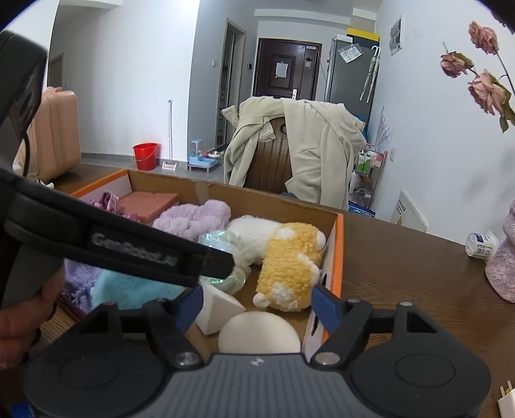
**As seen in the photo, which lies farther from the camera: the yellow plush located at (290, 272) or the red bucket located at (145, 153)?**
The red bucket is further away.

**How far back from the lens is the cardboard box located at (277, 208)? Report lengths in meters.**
0.288 m, roughly.

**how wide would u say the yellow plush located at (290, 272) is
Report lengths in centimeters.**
Approximately 5.5 cm.

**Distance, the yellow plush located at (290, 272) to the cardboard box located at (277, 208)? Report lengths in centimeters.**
Around 10.6 cm.

